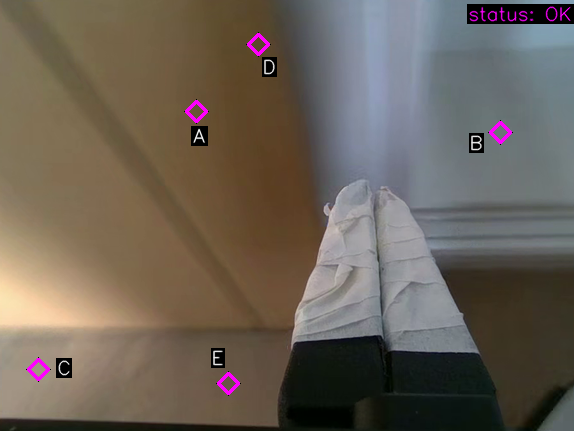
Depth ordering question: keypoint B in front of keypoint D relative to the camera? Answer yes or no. No.
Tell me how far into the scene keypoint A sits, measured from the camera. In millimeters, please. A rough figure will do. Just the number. 311
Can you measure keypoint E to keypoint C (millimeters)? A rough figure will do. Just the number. 370
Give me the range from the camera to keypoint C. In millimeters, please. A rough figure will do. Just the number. 829
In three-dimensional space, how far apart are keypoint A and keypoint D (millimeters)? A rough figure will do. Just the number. 73
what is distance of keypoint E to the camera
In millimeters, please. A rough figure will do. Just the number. 751
